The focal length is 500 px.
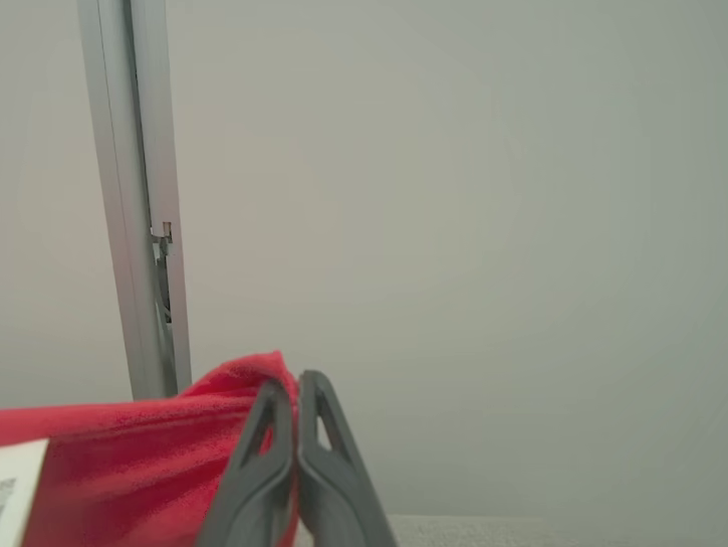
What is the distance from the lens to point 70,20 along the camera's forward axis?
0.41 meters

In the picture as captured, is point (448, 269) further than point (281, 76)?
Yes

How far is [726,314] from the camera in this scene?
557 mm

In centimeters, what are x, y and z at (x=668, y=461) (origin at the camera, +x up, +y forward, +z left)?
(-21.8, 61.1, -35.1)

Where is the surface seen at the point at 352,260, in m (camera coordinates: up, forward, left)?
(0.012, 0.507, 0.012)

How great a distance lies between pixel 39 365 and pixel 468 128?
510mm

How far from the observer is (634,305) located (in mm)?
546

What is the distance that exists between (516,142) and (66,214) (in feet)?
1.43

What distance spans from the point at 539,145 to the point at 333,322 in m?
0.26

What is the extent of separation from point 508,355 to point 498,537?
249 mm

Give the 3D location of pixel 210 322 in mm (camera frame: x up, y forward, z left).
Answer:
(-52, 513, 164)

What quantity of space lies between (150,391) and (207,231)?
0.20 meters

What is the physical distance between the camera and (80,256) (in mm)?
473

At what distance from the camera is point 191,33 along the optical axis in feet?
1.42

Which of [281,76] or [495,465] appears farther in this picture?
[495,465]

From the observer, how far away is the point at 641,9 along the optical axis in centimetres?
46.2

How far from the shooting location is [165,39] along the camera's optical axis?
431 mm

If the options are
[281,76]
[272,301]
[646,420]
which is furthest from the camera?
[646,420]

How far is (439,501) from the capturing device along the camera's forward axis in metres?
0.61

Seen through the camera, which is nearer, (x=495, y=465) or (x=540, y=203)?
(x=540, y=203)

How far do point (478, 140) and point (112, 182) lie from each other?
1.148 feet

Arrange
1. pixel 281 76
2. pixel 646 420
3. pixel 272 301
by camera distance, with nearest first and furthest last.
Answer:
1. pixel 281 76
2. pixel 272 301
3. pixel 646 420

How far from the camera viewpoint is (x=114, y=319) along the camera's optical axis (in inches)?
19.62
